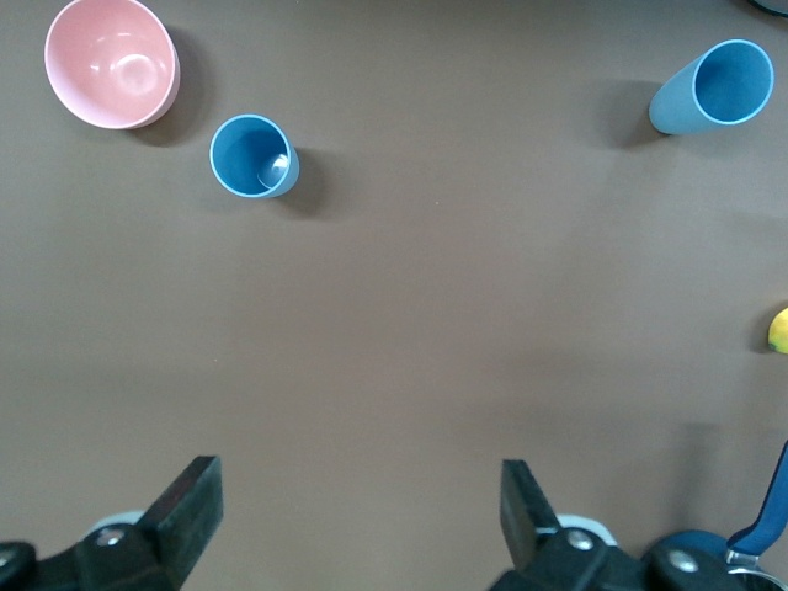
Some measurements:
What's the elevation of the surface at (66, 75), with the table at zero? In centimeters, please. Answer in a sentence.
It's 4.4 centimetres up.
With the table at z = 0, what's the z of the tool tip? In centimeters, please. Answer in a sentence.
The tips are 42.7 centimetres up.
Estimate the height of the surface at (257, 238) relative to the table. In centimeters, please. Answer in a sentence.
It's 0.0 centimetres up.
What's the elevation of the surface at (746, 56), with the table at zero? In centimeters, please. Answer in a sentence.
It's 8.3 centimetres up.
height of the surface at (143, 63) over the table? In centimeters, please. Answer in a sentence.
It's 1.6 centimetres up.
